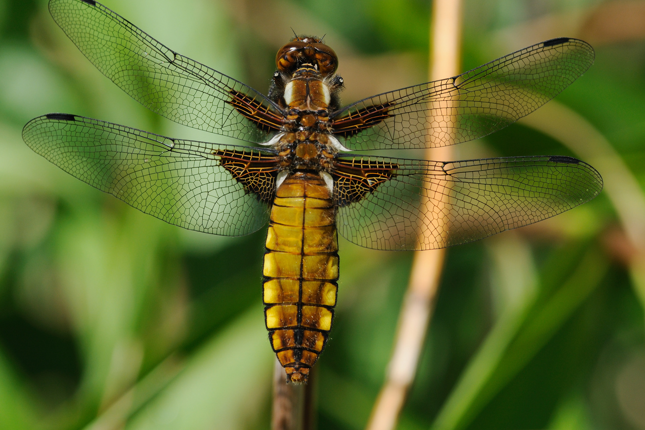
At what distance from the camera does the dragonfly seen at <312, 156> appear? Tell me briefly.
Depth: 0.096 meters.
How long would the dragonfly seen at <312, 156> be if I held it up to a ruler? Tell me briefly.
Looks like 0.074 meters.
